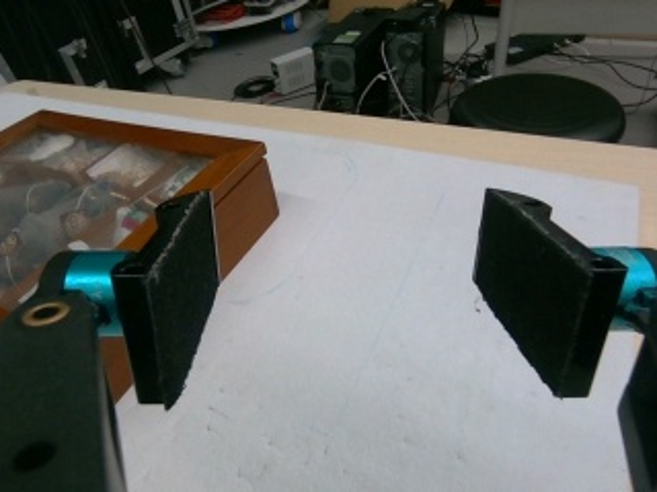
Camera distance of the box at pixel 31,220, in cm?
28.9 cm
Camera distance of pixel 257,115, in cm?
50.9 cm
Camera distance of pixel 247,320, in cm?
27.3 cm
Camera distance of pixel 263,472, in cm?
20.6 cm
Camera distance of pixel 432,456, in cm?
20.3 cm
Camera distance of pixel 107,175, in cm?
32.1 cm
